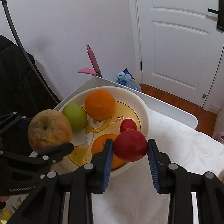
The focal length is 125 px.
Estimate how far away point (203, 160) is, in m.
0.180
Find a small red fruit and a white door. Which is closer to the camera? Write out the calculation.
Small red fruit: pixel (130, 145), depth ≈ 10.3 cm
White door: pixel (179, 34), depth ≈ 79.1 cm
Comparison: 10.3 < 79.1
Closer to the camera: small red fruit
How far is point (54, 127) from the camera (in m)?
0.140
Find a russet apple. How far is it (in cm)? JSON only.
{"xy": [49, 130], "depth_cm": 13.6}
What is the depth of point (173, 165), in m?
0.071
